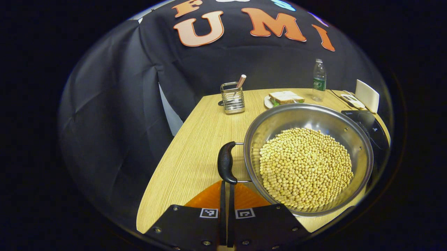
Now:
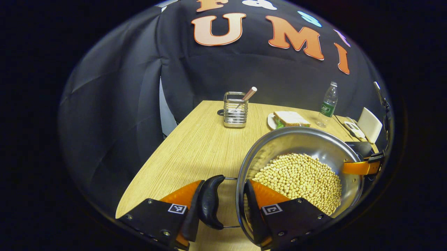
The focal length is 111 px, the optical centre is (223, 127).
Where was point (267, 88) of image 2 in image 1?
[259, 75]
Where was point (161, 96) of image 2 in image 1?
[163, 100]
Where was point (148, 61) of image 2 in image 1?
[143, 70]
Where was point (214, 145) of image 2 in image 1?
[220, 131]
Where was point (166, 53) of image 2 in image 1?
[158, 60]
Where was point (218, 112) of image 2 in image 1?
[219, 103]
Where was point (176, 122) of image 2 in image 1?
[183, 120]
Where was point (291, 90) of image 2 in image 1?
[283, 73]
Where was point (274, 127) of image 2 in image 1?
[271, 107]
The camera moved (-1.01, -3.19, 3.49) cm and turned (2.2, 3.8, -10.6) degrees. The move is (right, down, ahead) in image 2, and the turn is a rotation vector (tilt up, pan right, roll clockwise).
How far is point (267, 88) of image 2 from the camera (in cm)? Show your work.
Match in image 1: (259, 75)
Lens distortion: too large to triangulate
Depth by eye: about 55.4 cm
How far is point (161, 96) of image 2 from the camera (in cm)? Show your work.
Match in image 1: (163, 100)
Lens distortion: too large to triangulate
Depth by eye: about 60.4 cm
